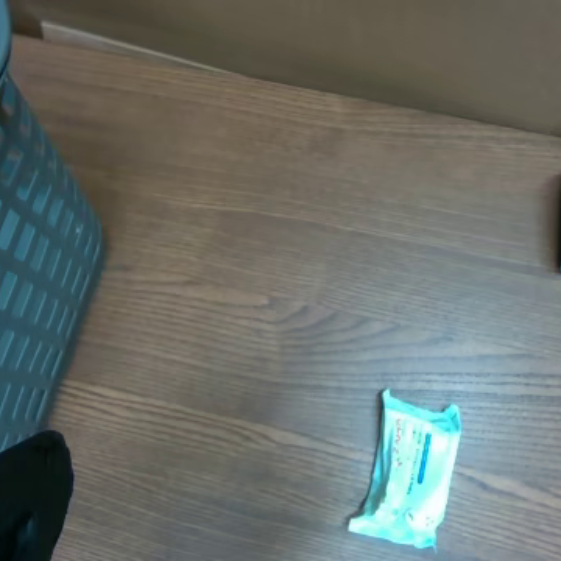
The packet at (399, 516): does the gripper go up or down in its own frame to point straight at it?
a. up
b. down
b
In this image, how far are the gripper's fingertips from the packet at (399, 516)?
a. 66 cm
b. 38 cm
b
